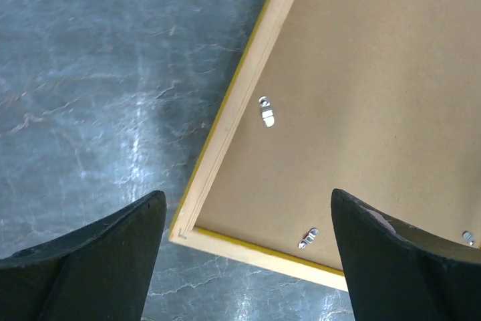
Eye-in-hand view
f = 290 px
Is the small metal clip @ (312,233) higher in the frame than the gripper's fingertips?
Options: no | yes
no

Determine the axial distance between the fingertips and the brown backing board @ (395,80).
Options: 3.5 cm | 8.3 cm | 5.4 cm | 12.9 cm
12.9 cm

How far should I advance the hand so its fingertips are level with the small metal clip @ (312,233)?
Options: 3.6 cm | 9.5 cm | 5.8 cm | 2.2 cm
3.6 cm

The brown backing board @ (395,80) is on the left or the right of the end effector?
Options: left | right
right

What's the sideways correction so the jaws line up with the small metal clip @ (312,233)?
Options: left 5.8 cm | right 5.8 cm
right 5.8 cm

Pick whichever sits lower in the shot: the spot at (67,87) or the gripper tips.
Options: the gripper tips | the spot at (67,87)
the gripper tips

